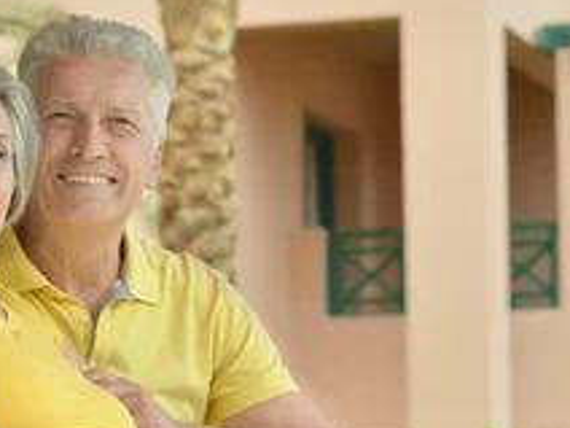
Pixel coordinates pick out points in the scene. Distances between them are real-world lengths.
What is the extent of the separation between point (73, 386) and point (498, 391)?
52.0 ft

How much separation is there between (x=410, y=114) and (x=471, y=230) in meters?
0.93

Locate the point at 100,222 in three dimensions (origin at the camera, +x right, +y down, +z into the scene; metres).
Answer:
(-0.28, 0.01, 4.35)

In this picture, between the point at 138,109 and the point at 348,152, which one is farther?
the point at 348,152

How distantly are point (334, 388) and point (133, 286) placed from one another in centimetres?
1564

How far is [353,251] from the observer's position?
2061 cm

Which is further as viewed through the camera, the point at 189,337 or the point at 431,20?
the point at 431,20

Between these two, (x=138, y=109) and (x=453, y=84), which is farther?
(x=453, y=84)

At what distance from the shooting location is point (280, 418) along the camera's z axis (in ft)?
14.4

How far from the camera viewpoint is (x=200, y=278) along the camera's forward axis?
4.48 meters

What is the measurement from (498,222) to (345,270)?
1481mm

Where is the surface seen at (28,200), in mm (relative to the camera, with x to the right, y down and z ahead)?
(-387, -20, 4311)

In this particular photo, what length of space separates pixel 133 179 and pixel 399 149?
58.7ft

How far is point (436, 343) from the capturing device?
64.3 feet

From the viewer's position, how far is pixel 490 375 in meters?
19.5

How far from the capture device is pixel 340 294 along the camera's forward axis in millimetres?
20542

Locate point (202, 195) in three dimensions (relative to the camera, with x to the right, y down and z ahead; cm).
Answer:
(-45, -10, 1576)

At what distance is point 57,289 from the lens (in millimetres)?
4372

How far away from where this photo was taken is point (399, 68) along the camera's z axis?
22363 millimetres

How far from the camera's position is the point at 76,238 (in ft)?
14.3

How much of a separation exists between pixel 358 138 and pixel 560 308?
2.34 metres
